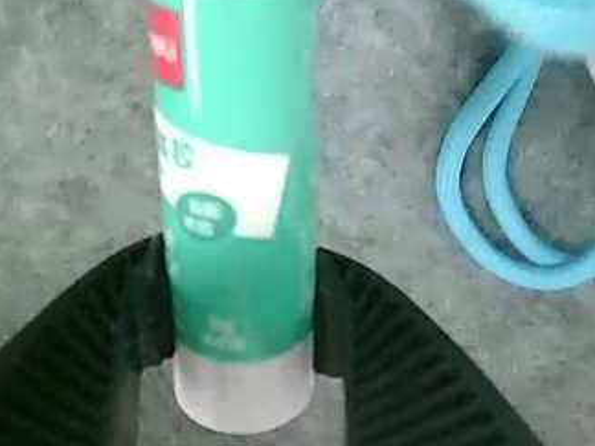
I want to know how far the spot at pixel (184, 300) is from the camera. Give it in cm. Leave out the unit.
11.4
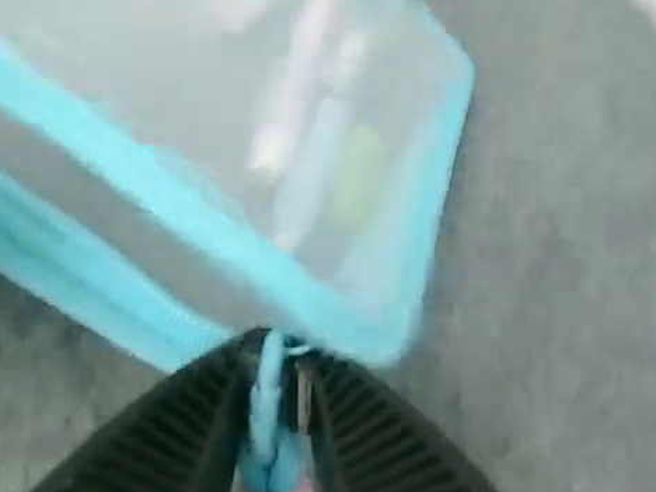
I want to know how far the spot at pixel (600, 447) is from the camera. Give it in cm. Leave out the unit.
24.8
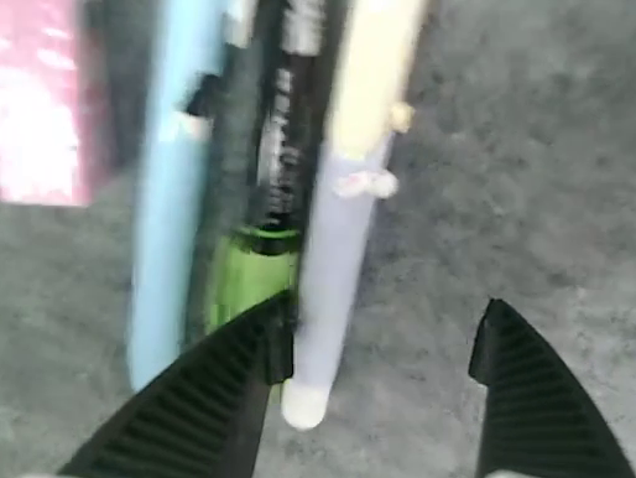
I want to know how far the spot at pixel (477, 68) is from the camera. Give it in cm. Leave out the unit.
11.1
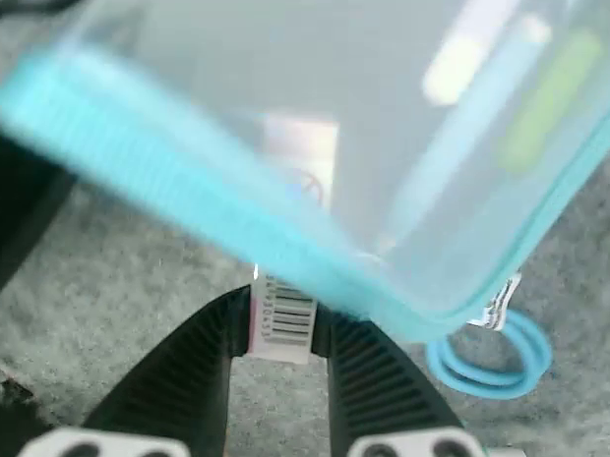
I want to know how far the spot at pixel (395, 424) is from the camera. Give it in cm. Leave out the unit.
8.1
